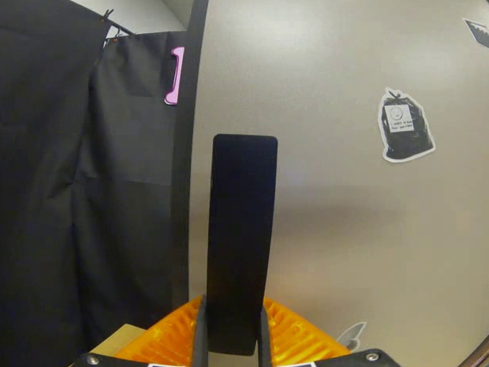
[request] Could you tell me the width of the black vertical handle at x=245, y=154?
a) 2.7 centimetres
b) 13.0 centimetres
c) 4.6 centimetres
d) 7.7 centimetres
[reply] a)
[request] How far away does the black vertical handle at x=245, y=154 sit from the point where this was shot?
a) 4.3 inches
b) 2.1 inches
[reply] a)
